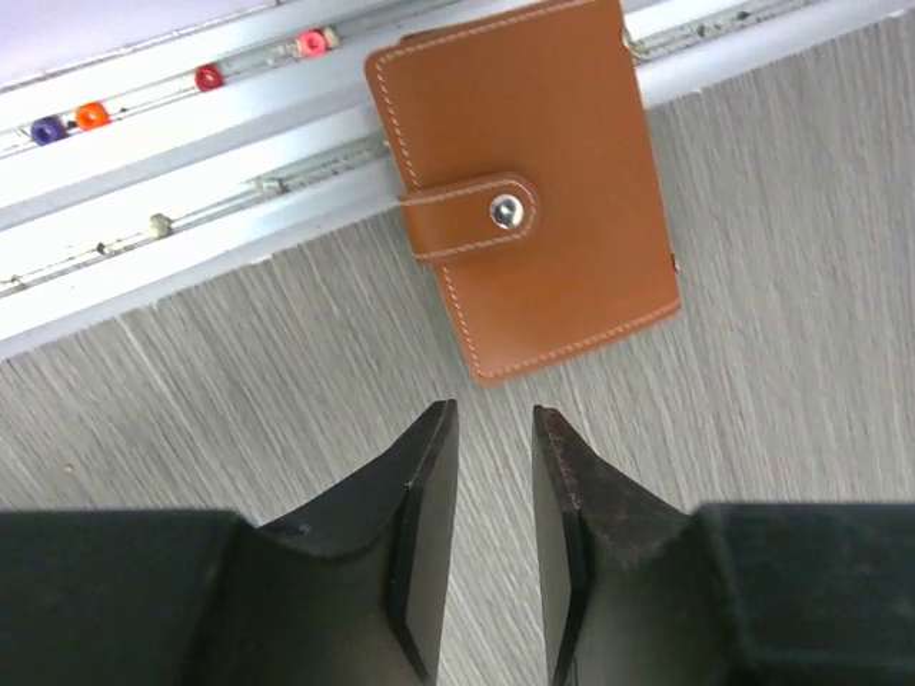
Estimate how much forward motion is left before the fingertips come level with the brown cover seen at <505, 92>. 3.5 inches ahead.
